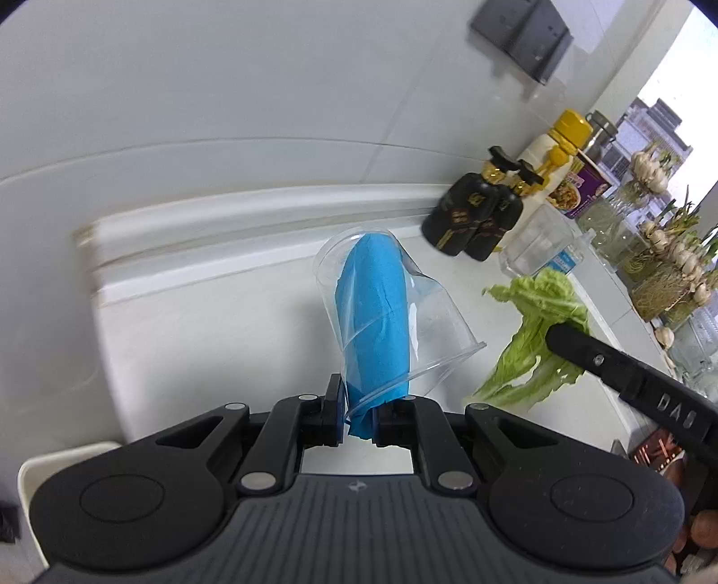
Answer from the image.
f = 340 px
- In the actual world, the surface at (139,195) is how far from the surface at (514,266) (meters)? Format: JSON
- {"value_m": 0.48}
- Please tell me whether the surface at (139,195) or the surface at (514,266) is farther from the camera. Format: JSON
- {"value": "surface at (514,266)"}
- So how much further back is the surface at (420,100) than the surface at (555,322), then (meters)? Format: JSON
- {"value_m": 0.09}
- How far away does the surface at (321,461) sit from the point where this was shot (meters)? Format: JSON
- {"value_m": 0.21}
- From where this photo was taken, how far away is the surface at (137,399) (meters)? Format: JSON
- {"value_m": 0.18}
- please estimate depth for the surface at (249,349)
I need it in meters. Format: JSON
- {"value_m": 0.24}
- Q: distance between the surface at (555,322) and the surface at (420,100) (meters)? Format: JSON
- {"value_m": 0.22}
